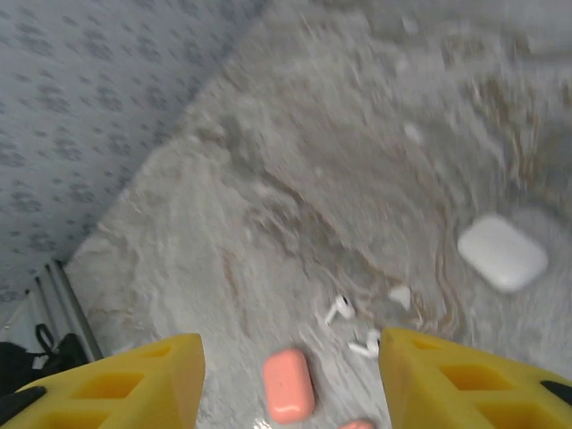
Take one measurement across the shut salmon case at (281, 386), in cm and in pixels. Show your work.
True size ≈ 4.4 cm
Edges: (265, 388), (312, 383)
Size in pixels = √((312 − 265)² + (388 − 383)²) = 47 px
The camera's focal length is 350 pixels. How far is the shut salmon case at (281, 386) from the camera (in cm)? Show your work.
Distance = focal length × true size / size in pixels = 350 × 4.4 / 47 = 32.8 cm
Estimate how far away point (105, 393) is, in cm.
7.1
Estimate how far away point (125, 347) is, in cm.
45.9
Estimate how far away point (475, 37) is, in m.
0.395
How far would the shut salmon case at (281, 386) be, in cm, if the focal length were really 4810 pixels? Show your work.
Distance = focal length × true size / size in pixels = 4810 × 4.4 / 47 = 450.3 cm
